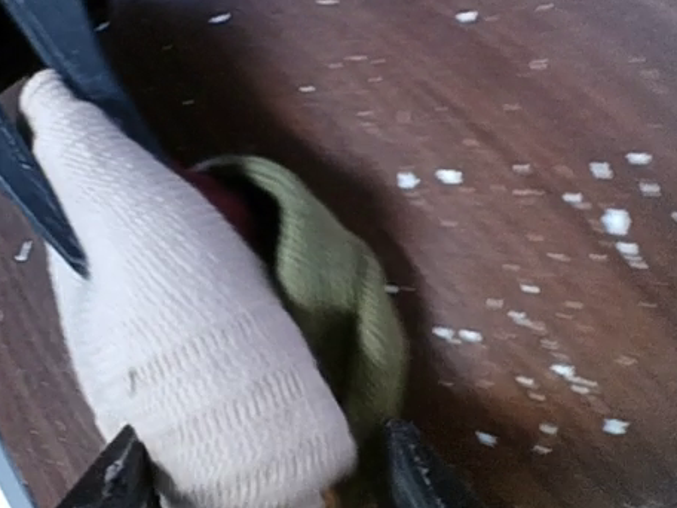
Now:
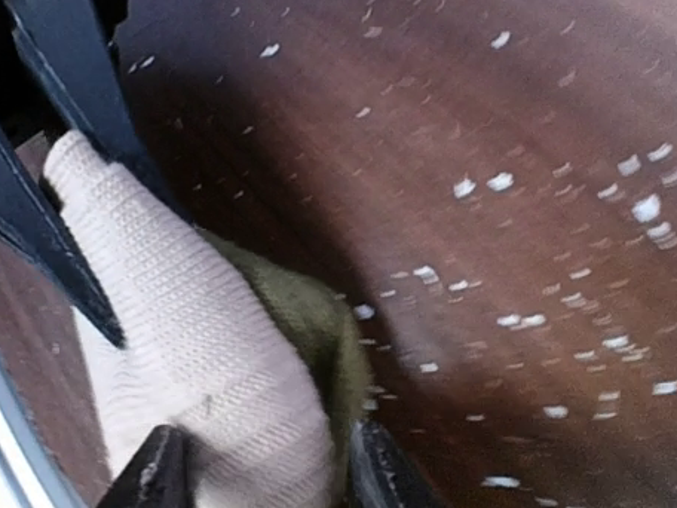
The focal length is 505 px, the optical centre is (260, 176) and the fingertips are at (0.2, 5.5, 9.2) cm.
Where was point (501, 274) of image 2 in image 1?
[437, 281]
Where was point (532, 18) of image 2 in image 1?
out of view
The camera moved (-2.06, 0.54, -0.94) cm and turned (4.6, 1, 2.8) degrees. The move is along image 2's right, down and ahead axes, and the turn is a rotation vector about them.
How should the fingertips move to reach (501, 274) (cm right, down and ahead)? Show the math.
Same point in image 1: (437, 281)
Lens distortion: too large to triangulate
Depth ≈ 11.4 cm
Right of the camera ≈ 6.0 cm
Down from the camera ≈ 2.4 cm
Offset = (right, down, depth) - fingertips = (6.0, 2.4, 11.4) - (0.2, 5.5, 9.2) = (5.8, -3.1, 2.2) cm
If I closed now, would that point be between the fingertips? no
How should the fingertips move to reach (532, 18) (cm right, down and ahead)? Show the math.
Same point in image 1: out of view, so can't triangulate
Depth ≈ 12.8 cm
Right of the camera ≈ 7.9 cm
Down from the camera ≈ -4.6 cm
Offset = (right, down, depth) - fingertips = (7.9, -4.6, 12.8) - (0.2, 5.5, 9.2) = (7.7, -10.1, 3.6) cm
If I closed now, would that point be between the fingertips? no
